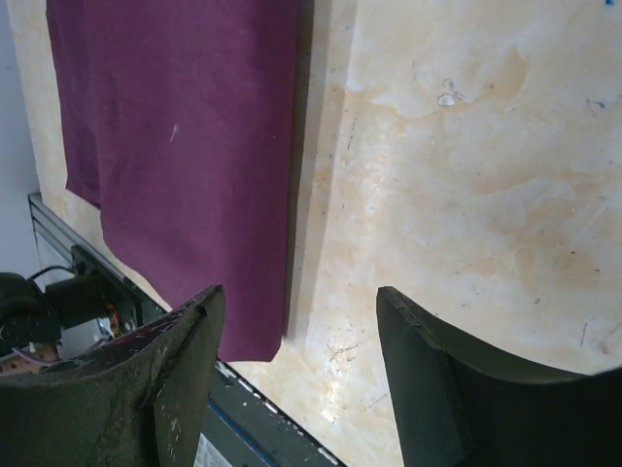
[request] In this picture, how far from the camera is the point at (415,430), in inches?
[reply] Roughly 3.8 inches.
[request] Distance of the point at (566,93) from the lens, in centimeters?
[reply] Roughly 14.5 centimeters.
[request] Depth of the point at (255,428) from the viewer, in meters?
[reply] Roughly 0.358 meters.
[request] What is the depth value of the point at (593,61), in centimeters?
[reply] Roughly 13.8 centimeters.
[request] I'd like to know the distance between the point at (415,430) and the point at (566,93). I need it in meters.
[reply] Roughly 0.136 meters.
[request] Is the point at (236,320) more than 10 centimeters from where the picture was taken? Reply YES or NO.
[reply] YES.
